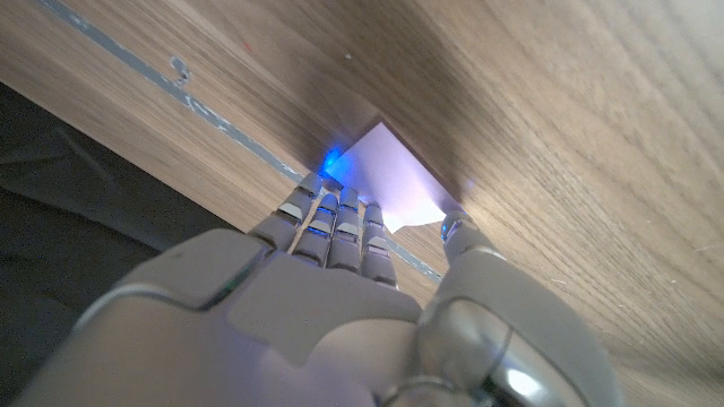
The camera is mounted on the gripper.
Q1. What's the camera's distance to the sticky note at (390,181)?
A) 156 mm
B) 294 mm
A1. A

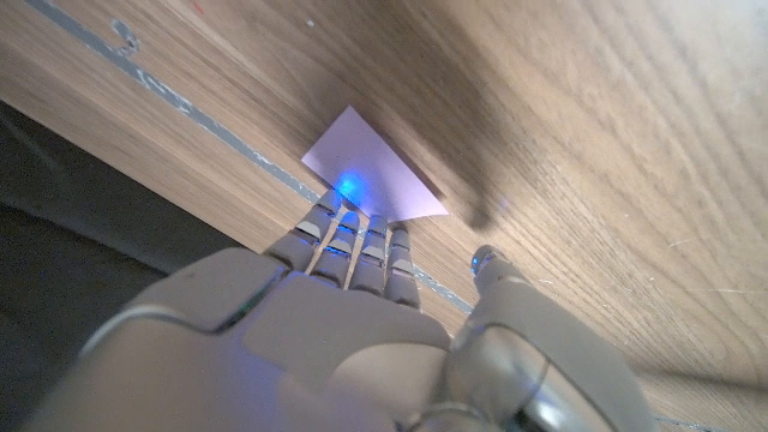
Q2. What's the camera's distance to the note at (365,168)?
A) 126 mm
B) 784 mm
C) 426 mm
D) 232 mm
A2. A

